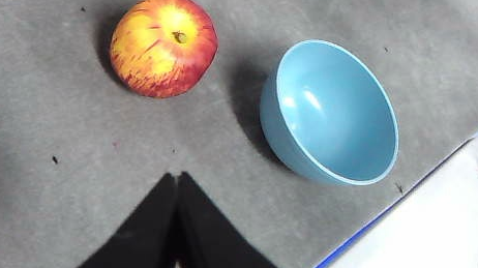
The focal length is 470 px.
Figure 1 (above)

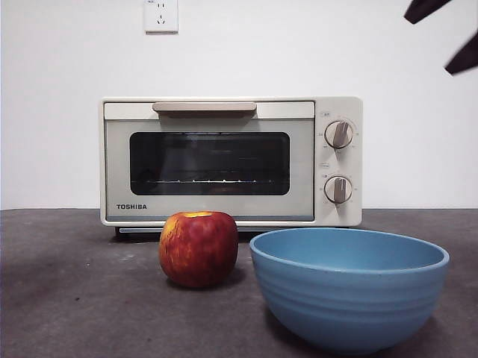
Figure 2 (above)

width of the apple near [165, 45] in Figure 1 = 0.071m
